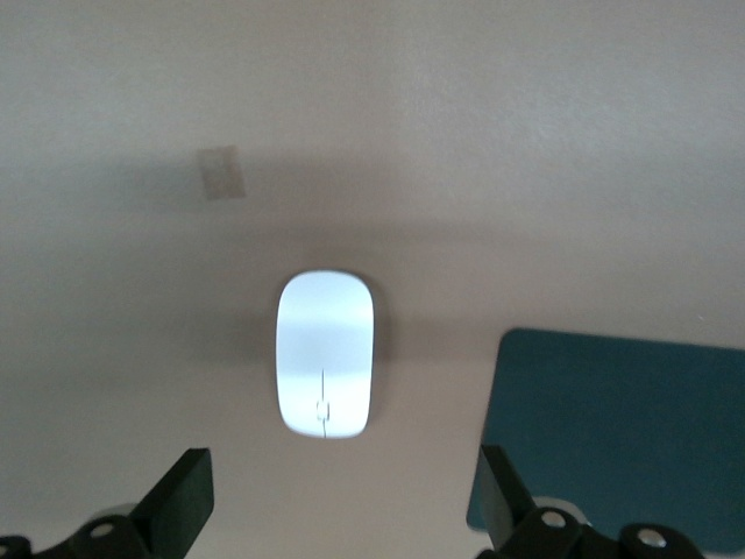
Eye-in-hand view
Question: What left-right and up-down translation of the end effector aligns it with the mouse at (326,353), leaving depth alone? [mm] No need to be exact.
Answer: left 20mm / up 11mm

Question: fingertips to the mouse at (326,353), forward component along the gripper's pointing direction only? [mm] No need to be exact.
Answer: 111mm

